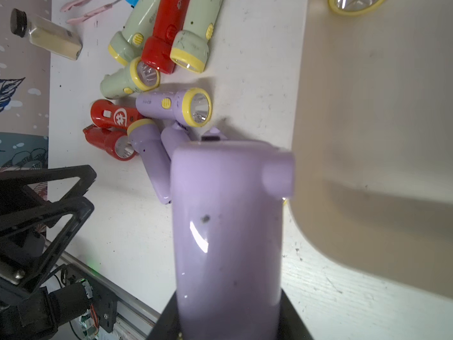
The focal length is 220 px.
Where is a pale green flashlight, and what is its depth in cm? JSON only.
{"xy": [191, 48], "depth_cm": 26.3}
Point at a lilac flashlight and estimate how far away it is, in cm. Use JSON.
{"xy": [231, 179], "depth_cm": 5.4}
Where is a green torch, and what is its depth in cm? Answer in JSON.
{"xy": [125, 48], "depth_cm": 33.9}
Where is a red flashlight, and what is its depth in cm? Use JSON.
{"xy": [152, 48], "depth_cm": 29.5}
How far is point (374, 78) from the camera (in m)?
0.195
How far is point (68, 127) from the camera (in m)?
0.523
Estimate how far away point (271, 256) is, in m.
0.060
